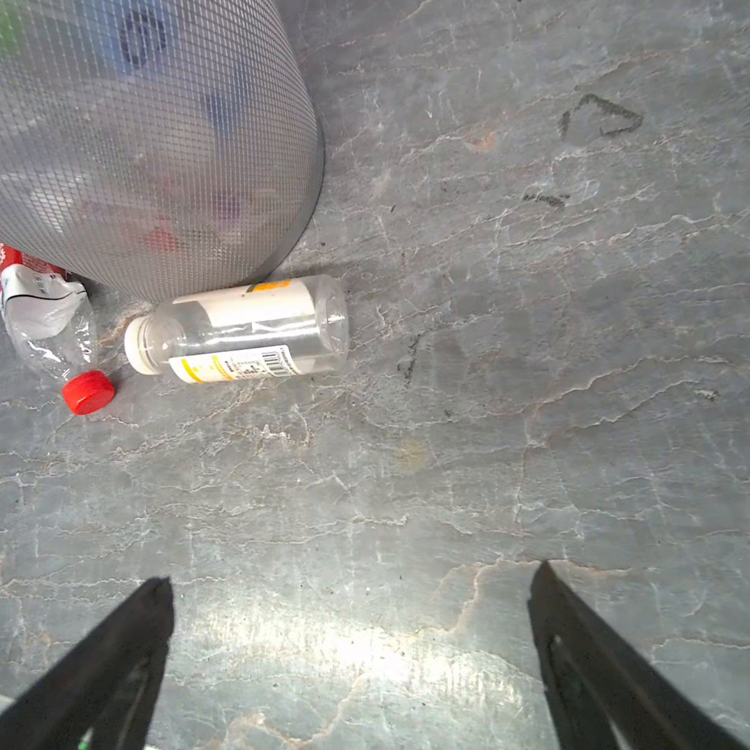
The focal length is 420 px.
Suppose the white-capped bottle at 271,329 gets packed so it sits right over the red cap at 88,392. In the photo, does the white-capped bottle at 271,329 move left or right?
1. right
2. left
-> 2
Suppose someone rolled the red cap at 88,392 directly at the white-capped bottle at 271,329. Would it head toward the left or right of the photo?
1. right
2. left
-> 1
